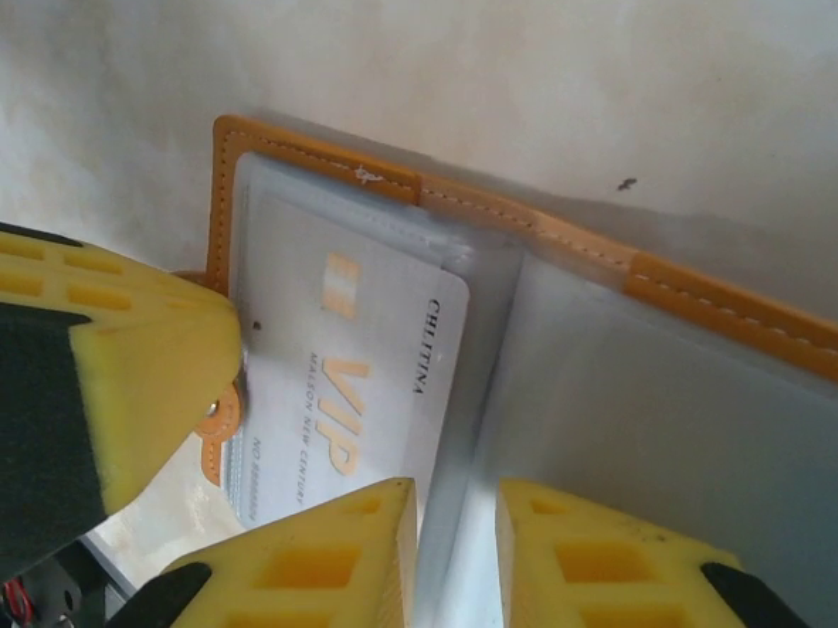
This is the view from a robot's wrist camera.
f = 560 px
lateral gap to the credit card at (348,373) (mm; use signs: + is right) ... -21
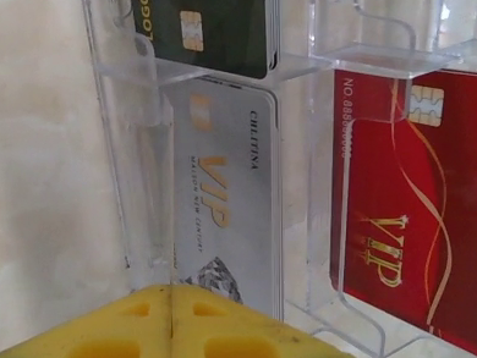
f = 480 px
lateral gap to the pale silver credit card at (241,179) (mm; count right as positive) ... 21
